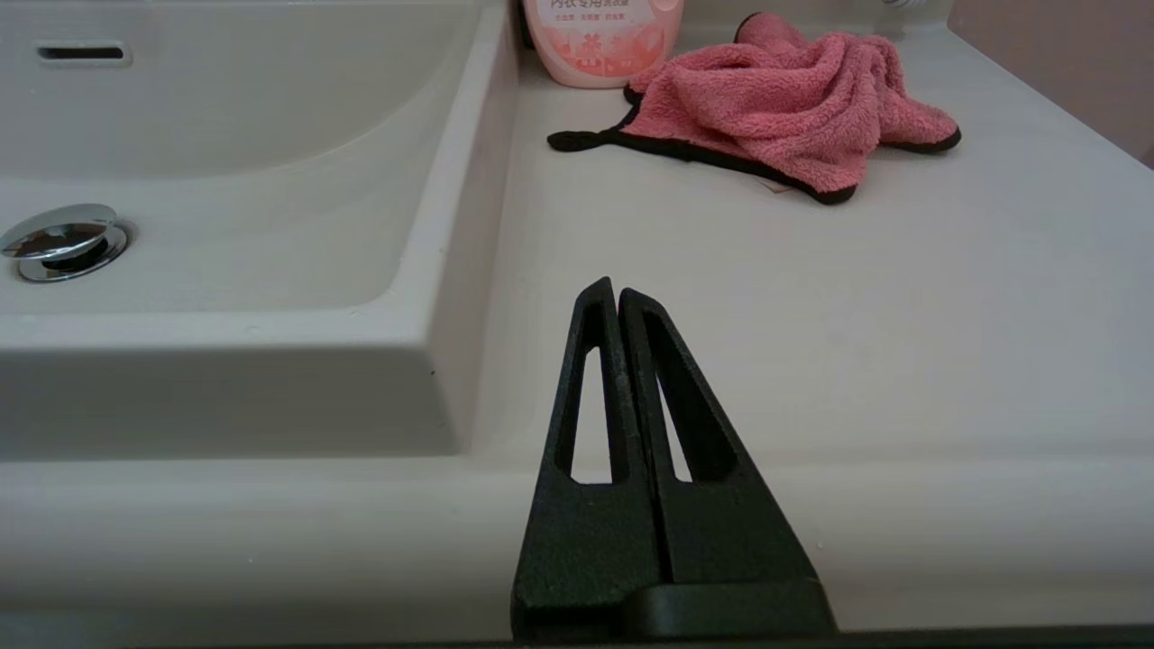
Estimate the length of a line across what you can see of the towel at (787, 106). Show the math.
Real size ~ 19.7 cm
Opposite edges: (638, 77), (958, 141)
Apparent size = sqrt((958 - 638)**2 + (141 - 77)**2) = 326 px
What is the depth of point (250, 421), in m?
0.181
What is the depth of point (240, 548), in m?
0.176
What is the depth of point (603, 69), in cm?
39.7
